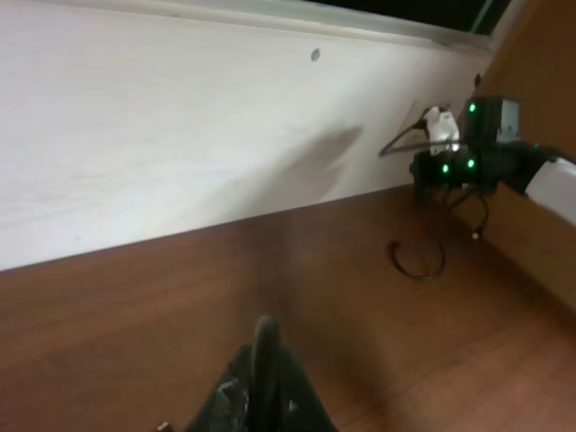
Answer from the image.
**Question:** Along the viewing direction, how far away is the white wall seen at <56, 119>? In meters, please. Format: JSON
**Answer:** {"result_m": 0.462}

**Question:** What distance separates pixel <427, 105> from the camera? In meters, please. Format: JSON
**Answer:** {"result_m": 0.940}

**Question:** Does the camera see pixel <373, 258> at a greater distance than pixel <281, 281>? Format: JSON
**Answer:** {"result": true}

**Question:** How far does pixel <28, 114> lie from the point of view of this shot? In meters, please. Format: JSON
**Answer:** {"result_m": 0.439}

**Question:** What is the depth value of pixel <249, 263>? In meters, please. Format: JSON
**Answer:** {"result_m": 0.720}

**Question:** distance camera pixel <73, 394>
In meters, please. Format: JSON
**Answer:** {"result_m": 0.462}

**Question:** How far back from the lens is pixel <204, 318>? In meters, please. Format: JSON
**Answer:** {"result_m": 0.601}

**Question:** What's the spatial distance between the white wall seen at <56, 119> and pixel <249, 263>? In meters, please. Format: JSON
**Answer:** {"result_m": 0.380}

